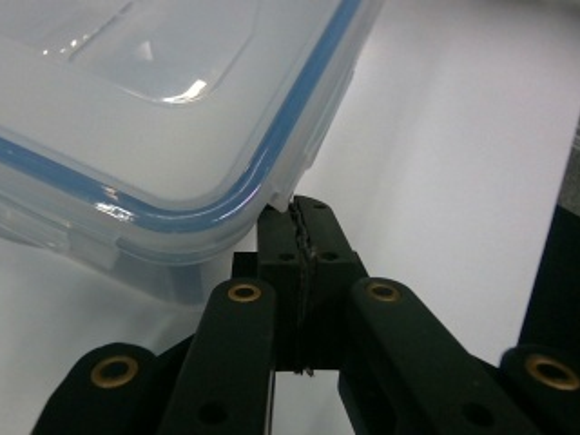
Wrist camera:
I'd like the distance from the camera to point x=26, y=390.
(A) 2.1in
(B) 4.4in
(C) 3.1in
(B)

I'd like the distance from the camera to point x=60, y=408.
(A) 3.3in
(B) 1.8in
(B)

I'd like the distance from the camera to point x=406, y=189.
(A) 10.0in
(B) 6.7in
(B)

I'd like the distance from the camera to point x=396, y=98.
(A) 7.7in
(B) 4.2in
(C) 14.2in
(A)

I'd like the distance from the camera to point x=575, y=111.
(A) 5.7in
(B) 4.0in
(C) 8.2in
(C)

